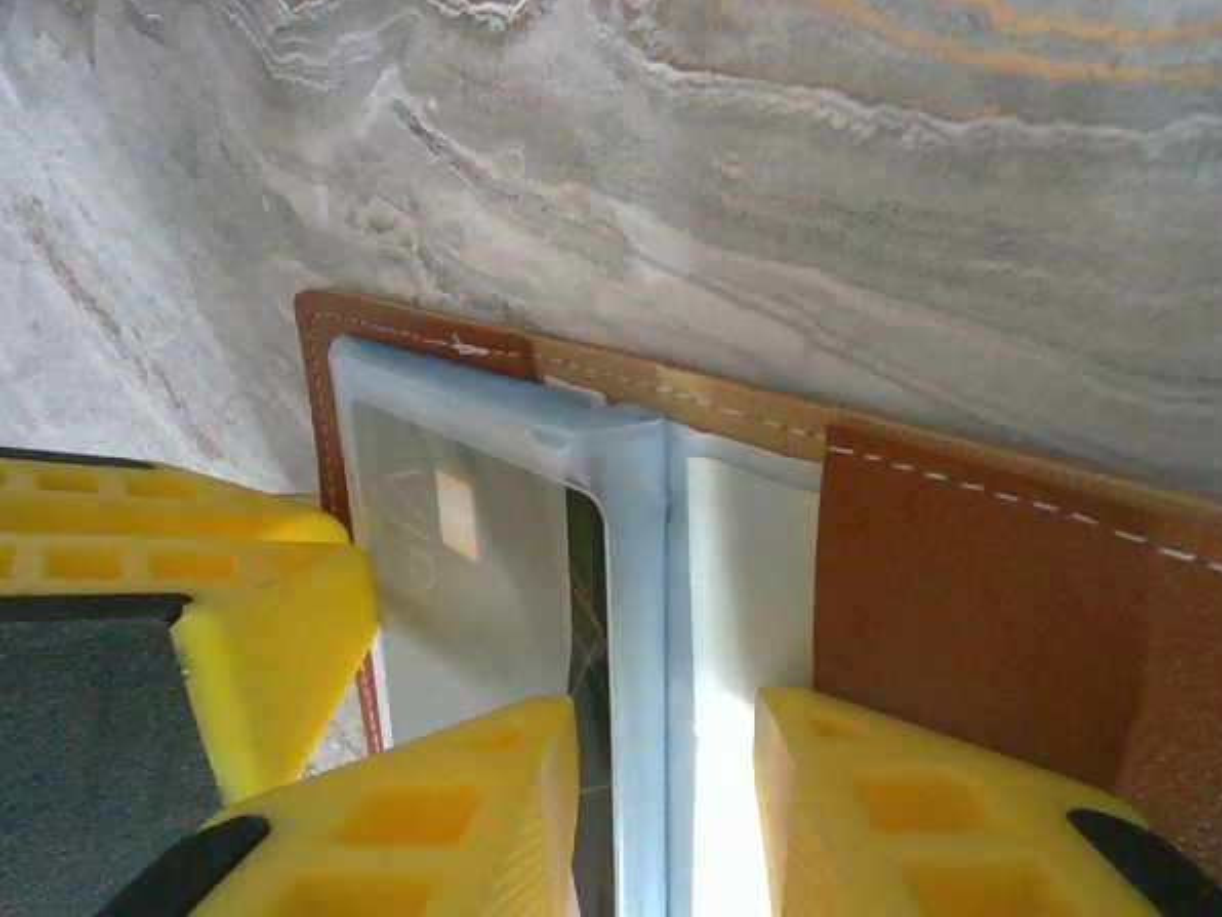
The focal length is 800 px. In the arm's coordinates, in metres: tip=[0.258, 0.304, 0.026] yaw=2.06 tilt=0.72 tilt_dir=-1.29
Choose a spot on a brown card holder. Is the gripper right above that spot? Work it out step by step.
Brown card holder: at (1100, 628)
Spot straight below the gripper: (708, 697)
Offset right in the picture ≈ 0.040 m
Offset up in the picture ≈ 0.025 m
Picture right, in the arm's axes = (cos(yaw), sin(yaw)) = (cos(2.06), sin(2.06)) = (-0.470, 0.883)
Picture up, in the arm's axes = (-sin(yaw), cos(yaw)) = (-0.883, -0.470)
Move = offset right × picture right + offset up × picture up = 0.040 × (-0.470, 0.883) + 0.025 × (-0.883, -0.470) = (-0.041, 0.024) m
Goal = tip + move = (0.258, 0.304) + (-0.041, 0.024) = (0.217, 0.328) m
Length of the move = √((-0.041)² + 0.024²) = 0.048 m
Lined up (within 0.02 m)? 0.048 ≥ 0.02, so no
